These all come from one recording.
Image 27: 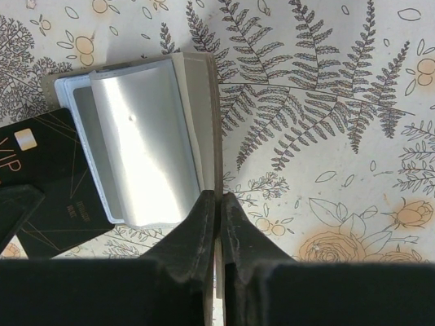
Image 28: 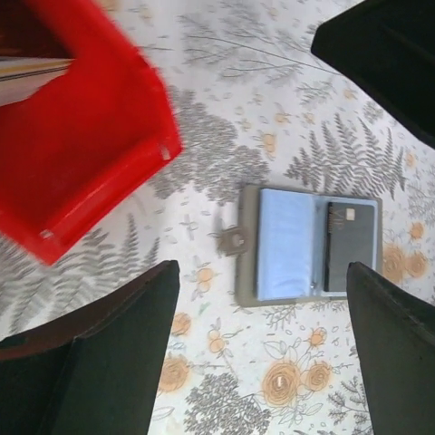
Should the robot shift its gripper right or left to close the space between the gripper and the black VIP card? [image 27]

left

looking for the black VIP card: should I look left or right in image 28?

right

